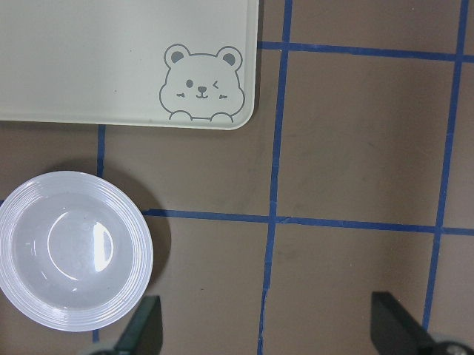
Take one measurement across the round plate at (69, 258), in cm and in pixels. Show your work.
True size: about 22.2 cm
Opposite edges: (76, 171), (76, 331)
Size in pixels = 331 - 171 = 160 px
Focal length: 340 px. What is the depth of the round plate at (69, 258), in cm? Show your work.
Distance = focal length * true size / size in pixels = 340 * 22.2 / 160 = 47.2 cm
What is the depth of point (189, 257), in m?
0.494
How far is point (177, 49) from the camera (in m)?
0.460
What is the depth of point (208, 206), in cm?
48.6
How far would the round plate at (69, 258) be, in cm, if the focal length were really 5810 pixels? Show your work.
Distance = focal length * true size / size in pixels = 5810 * 22.2 / 160 = 806.1 cm
